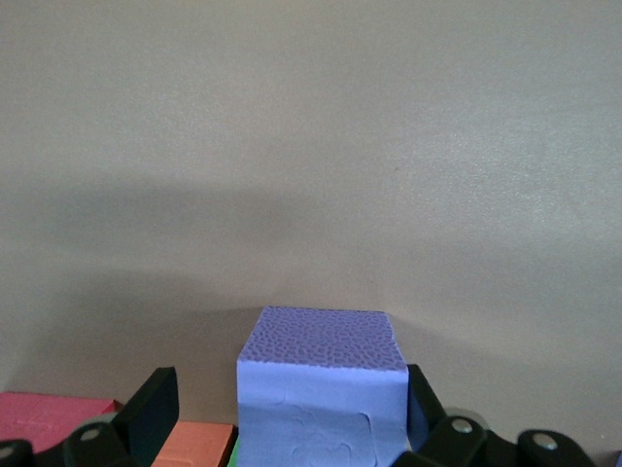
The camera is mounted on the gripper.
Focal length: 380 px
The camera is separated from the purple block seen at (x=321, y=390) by 12.9 centimetres.
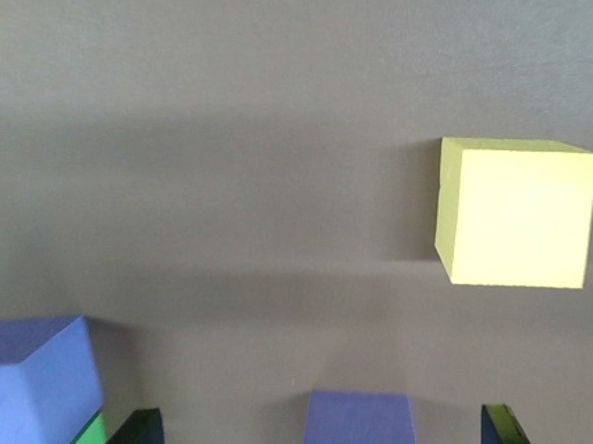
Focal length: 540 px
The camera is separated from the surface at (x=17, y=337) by 30.9 centimetres.
